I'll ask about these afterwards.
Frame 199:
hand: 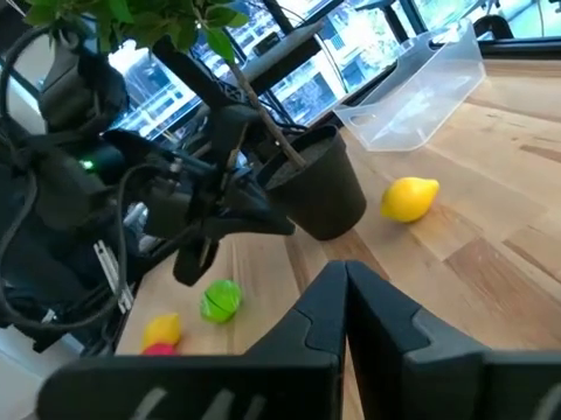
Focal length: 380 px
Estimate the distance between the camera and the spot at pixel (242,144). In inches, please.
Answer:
14.5
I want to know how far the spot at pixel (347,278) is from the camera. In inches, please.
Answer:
3.5
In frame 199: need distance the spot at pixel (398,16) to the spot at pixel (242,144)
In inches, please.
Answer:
128.4
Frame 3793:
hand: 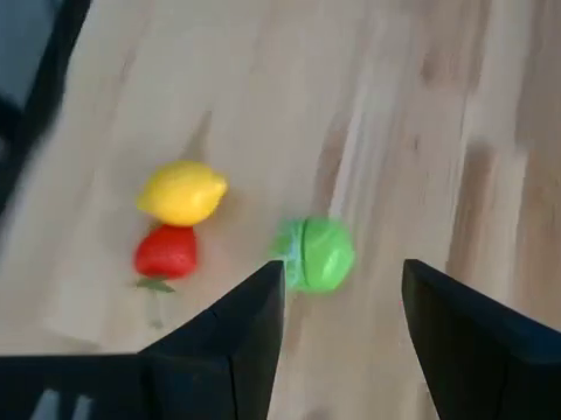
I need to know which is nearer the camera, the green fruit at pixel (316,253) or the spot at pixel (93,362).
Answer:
spot at pixel (93,362)
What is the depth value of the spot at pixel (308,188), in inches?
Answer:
10.8
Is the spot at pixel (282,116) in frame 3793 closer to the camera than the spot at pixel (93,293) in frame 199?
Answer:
Yes.
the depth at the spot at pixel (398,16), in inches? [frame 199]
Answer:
120.3
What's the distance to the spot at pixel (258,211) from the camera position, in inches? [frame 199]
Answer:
15.4
